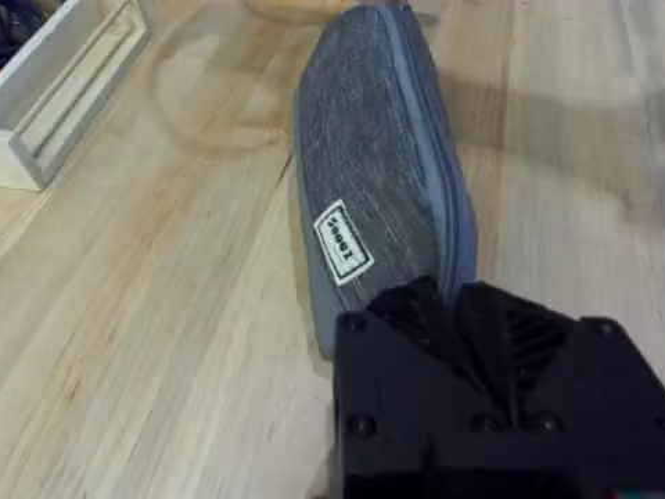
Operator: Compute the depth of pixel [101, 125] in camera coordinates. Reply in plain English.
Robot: From the lens, pixel [101, 125] is about 35.4 cm away.
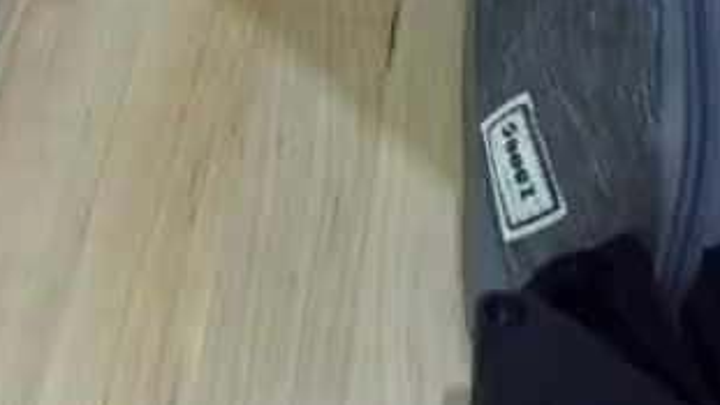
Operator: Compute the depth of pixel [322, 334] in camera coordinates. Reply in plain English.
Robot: From the lens, pixel [322, 334] is about 26.1 cm away.
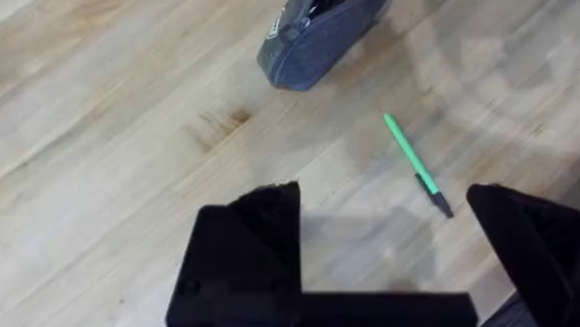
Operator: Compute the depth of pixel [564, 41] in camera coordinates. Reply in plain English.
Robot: From the lens, pixel [564, 41] is about 47.0 cm away.
